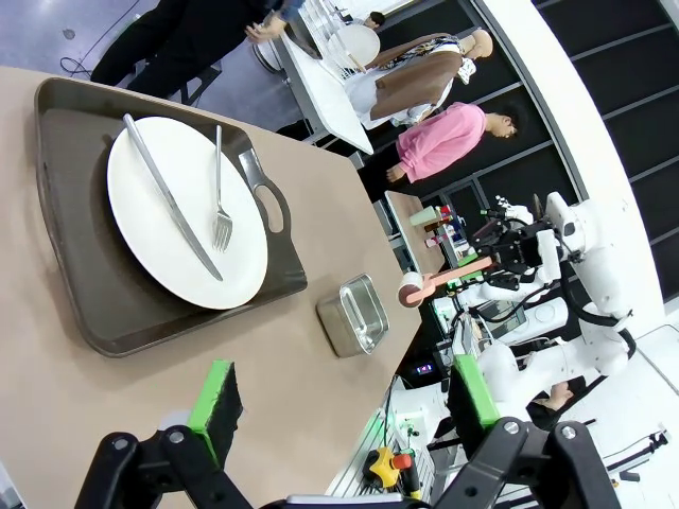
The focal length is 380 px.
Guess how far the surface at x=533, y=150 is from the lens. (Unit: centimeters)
It's 377.4 cm away.
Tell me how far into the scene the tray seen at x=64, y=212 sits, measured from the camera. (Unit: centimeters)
Looks like 28.9 cm.
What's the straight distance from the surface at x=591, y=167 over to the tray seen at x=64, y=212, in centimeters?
Roughly 425.5 cm.
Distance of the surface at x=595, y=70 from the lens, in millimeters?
Somewhere near 3086 mm.
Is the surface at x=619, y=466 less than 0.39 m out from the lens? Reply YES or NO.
NO.
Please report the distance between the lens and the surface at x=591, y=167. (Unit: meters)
Estimated at 3.301 m.
